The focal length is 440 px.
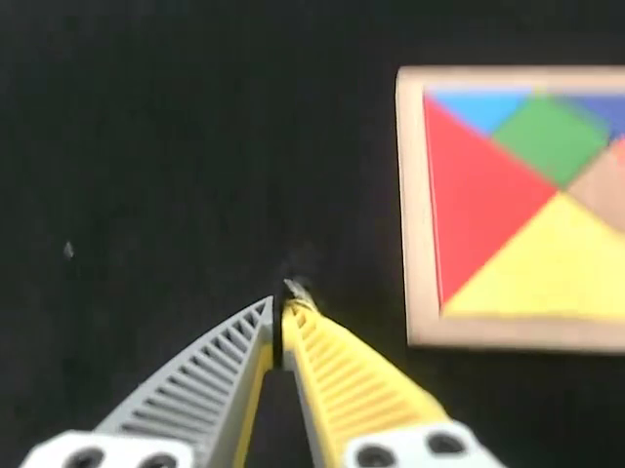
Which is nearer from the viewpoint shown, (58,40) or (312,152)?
(312,152)

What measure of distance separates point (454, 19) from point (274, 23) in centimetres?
8.4

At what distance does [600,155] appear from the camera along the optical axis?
173 millimetres

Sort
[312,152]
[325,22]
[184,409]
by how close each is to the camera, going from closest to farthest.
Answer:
[184,409] < [312,152] < [325,22]

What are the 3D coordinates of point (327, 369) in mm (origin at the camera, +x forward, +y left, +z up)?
(99, -6, -31)

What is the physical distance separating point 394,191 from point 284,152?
48 mm

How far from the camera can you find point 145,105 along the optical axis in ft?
0.632

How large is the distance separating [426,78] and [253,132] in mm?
78

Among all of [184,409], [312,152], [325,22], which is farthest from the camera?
[325,22]

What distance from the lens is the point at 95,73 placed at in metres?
0.208

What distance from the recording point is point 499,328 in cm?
15.4

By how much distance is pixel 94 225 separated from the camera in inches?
6.78

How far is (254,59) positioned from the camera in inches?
8.14

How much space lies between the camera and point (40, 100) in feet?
0.666

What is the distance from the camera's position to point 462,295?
0.157 m

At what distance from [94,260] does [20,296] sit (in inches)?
1.15

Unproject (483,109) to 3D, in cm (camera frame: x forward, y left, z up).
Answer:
(18.5, -7.5, 4.9)

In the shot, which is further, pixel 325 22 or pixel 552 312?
pixel 325 22

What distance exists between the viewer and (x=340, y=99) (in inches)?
7.68

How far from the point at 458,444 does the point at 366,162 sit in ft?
0.409

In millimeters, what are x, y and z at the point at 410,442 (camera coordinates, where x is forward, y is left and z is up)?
(72, -18, -35)

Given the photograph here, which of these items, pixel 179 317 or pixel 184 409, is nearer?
pixel 184 409

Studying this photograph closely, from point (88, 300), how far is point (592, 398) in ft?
0.577
